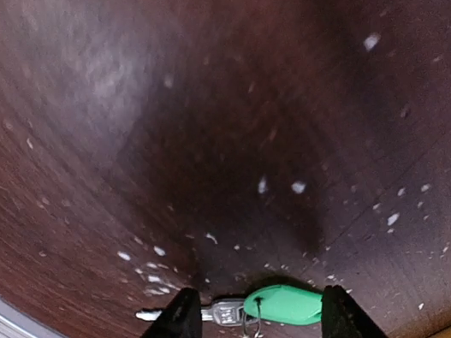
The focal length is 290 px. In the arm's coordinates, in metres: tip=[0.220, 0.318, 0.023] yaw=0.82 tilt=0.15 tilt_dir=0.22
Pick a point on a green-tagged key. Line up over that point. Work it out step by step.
Green-tagged key: at (285, 304)
Spot straight below the gripper: (257, 278)
Offset right in the image ≈ 0.011 m
Offset up in the image ≈ -0.019 m
Image right, in the arm's axes = (cos(yaw), sin(yaw)) = (cos(0.82), sin(0.82)) = (0.682, 0.731)
Image up, in the arm's axes = (-sin(yaw), cos(yaw)) = (-0.731, 0.682)
Move = offset right · image right + offset up · image up = 0.011 · (0.682, 0.731) + (-0.019) · (-0.731, 0.682) = (0.021, -0.005) m
New position = tip + move = (0.220, 0.318) + (0.021, -0.005) = (0.241, 0.313) m
Length of the move = √(0.021² + (-0.005)²) = 0.022 m
Lined up already (within 0.02 m)? 0.022 ≥ 0.02, so no
